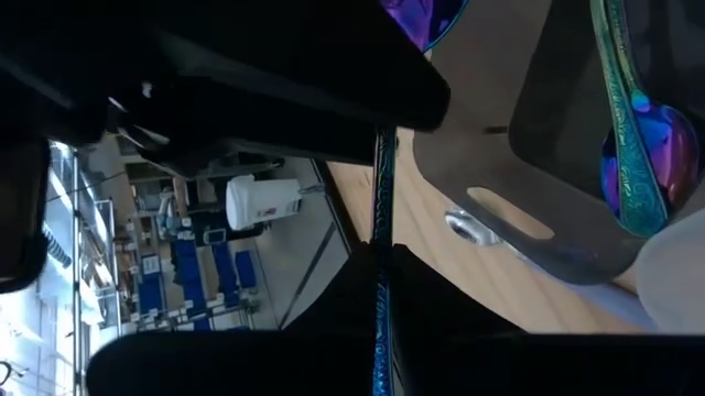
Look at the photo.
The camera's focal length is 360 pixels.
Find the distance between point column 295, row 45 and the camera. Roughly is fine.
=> About 3 inches
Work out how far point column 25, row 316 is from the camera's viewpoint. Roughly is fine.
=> About 157 inches
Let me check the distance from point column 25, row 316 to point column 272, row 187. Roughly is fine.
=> About 134 inches
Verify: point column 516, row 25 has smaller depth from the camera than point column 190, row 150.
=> No
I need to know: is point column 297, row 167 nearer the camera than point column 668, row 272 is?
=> No
